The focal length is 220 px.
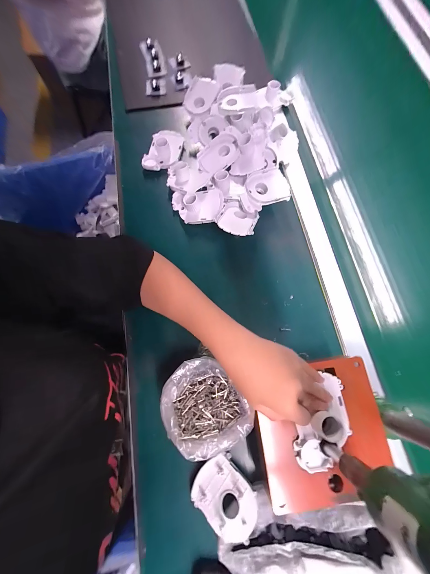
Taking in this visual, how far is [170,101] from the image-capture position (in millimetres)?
491

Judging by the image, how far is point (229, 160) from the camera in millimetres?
424

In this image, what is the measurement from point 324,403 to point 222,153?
45.2 cm

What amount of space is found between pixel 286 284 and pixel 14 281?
372mm

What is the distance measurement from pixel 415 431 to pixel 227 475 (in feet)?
0.76

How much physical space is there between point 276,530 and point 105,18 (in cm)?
124.7

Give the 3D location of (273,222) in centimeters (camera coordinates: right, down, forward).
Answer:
(10.7, -11.8, 39.9)

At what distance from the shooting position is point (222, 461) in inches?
11.91

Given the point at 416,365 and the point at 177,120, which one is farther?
the point at 416,365

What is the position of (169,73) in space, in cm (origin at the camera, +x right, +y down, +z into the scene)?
(-10.7, -50.1, 51.1)

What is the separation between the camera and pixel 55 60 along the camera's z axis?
0.78 meters

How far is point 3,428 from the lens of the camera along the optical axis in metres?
0.17

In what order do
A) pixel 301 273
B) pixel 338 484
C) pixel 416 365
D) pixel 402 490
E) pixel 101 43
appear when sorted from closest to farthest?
1. pixel 402 490
2. pixel 338 484
3. pixel 301 273
4. pixel 416 365
5. pixel 101 43

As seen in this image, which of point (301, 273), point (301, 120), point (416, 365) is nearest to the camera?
point (301, 273)

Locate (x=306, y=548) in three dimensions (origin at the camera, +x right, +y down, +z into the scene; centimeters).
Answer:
(11.3, 32.5, 27.0)

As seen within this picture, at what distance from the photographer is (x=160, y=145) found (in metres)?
0.44

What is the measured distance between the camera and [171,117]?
0.52m

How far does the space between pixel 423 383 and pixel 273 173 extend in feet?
2.16

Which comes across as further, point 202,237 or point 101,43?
point 101,43

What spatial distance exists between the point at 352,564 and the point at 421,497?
23.4cm

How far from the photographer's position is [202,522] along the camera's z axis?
308mm

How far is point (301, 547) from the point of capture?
272 millimetres
